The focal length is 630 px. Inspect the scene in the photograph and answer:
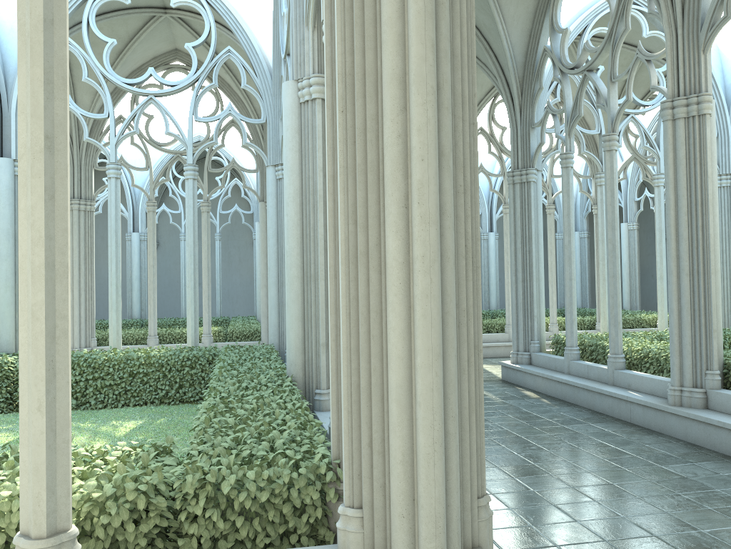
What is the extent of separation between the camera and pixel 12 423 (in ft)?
28.5

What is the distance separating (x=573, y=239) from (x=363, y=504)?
864 cm

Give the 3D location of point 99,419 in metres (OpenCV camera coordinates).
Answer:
(-3.73, 2.03, 8.89)

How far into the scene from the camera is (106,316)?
27025mm

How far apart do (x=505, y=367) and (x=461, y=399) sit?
9.74 metres

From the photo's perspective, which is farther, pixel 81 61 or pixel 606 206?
pixel 81 61

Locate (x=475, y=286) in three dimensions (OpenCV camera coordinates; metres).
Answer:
(0.54, 0.06, 3.10)

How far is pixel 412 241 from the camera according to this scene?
9.29 feet

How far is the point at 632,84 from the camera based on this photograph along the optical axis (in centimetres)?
901

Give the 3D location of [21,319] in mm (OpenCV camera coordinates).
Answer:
(-1488, 193, 2734)

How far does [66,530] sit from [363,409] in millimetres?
1386

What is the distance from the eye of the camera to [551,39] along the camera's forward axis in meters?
11.1

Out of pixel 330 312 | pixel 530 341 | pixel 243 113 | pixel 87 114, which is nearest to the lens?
pixel 330 312

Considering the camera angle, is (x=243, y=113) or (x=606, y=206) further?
(x=243, y=113)

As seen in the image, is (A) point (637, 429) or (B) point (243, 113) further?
(B) point (243, 113)

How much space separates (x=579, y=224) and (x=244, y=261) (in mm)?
14555

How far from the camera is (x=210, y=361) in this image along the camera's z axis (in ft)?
32.9

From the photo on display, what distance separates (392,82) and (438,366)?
1.29 meters

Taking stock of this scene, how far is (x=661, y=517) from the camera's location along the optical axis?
16.3ft

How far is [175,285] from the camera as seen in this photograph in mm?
27604

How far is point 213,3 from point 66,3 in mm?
9174

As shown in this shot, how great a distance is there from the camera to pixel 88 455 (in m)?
3.83

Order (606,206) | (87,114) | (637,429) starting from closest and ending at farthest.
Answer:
(637,429), (606,206), (87,114)
